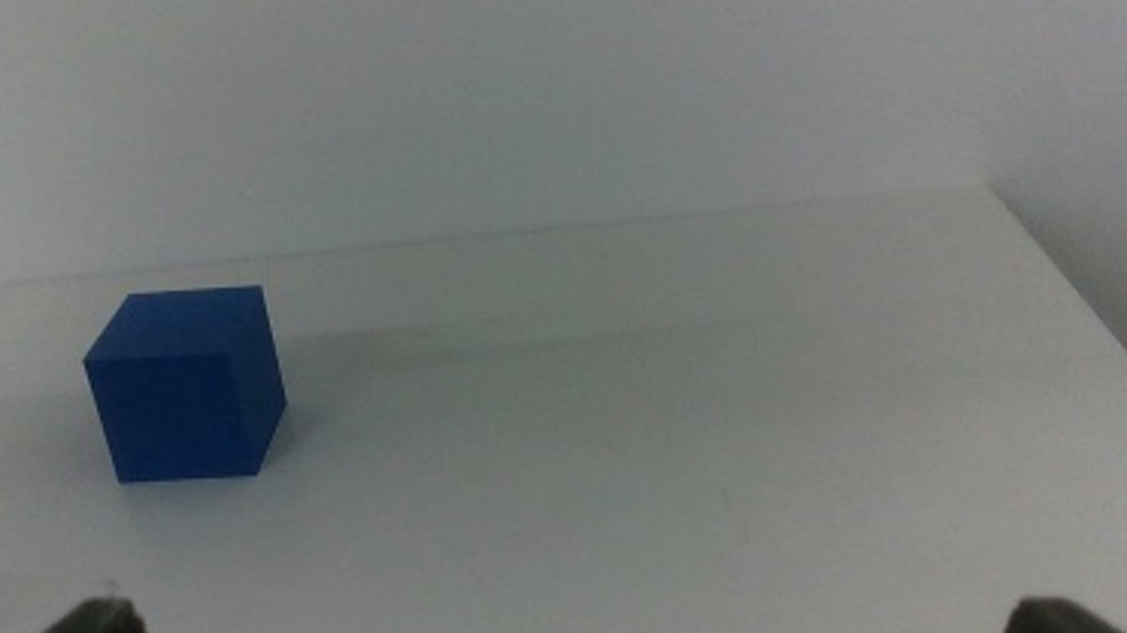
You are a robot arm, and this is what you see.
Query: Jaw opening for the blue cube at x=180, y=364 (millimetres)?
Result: roughly 69 mm
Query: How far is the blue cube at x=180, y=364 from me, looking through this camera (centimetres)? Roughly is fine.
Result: roughly 46 cm
